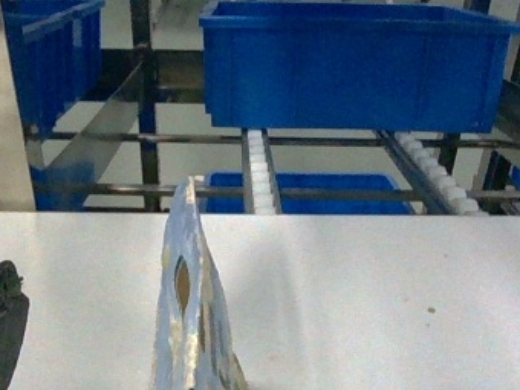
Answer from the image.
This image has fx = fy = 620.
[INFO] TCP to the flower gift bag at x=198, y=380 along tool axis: 3 in
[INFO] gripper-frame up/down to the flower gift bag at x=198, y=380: Down by 4 in
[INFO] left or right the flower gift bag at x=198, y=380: Left
